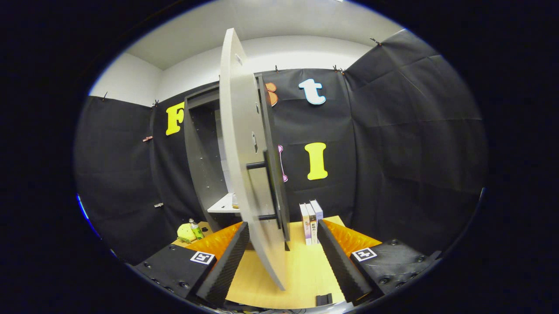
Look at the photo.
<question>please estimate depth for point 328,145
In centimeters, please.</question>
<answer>103.0 centimeters</answer>
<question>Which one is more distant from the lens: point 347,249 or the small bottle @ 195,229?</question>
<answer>the small bottle @ 195,229</answer>
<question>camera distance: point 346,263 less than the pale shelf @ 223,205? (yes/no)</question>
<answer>yes</answer>
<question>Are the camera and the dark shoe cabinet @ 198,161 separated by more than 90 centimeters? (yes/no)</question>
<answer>no</answer>
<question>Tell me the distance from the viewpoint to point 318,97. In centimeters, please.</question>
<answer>98.9 centimeters</answer>
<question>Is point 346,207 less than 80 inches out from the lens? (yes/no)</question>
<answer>yes</answer>
